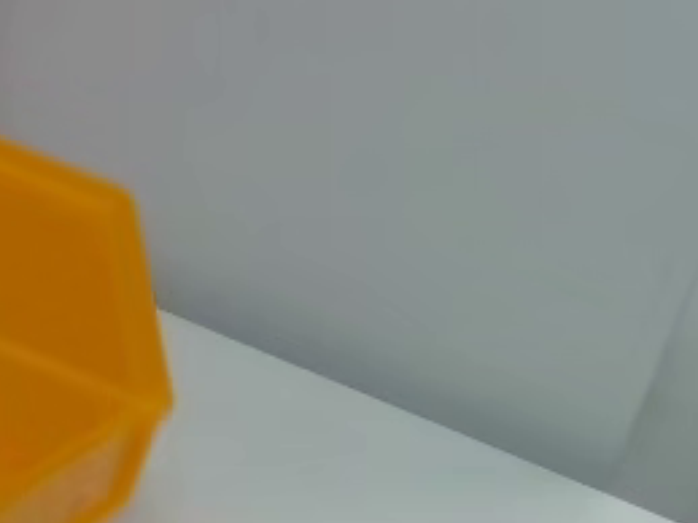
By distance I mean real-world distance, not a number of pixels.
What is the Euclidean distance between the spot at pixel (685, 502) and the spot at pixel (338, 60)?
The distance is about 79.9 inches.
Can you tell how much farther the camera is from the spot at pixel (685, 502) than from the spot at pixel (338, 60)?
Approximately 74.0 inches.
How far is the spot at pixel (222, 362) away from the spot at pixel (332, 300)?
That's roughly 3.5 inches.
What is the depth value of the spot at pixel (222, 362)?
The spot at pixel (222, 362) sits about 31.6 inches away.
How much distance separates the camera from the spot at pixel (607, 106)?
The camera is 32.5 inches from the spot at pixel (607, 106).
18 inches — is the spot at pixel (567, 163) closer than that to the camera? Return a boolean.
false
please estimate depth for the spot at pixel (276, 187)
34.2 inches, roughly.
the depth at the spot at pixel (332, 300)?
I'd say 34.2 inches.
